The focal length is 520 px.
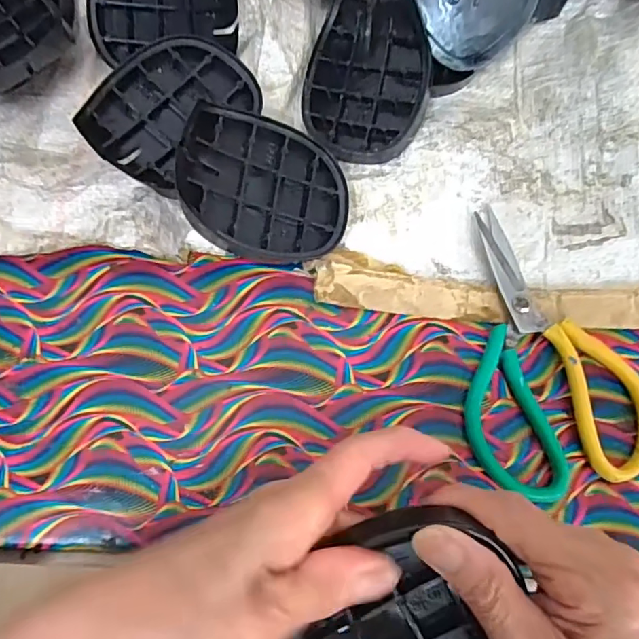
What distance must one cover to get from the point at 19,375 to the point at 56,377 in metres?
0.024

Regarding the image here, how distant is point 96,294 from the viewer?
33.8 centimetres

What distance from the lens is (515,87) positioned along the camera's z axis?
0.412m

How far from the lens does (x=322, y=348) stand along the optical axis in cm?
33.6

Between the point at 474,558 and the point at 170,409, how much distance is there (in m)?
0.196

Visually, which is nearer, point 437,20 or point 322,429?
point 322,429

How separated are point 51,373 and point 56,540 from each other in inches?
3.93

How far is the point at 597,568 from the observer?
18.9cm

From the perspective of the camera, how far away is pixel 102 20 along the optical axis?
0.384 meters

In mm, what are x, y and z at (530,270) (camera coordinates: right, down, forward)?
(146, -33, 365)

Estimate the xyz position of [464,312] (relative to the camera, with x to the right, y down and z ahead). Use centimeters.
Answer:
(9.6, -0.4, 34.8)

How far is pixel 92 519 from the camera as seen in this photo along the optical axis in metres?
0.287

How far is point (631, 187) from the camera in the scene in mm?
363

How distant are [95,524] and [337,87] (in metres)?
0.339

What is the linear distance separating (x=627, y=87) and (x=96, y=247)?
0.378 meters

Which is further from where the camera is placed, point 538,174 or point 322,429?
point 538,174

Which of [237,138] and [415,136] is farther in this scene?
[415,136]

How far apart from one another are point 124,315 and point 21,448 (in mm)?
101

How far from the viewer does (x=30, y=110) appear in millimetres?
381

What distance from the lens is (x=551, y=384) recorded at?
33.9 cm

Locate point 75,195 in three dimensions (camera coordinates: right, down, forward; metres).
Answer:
(-0.166, -0.084, 0.346)
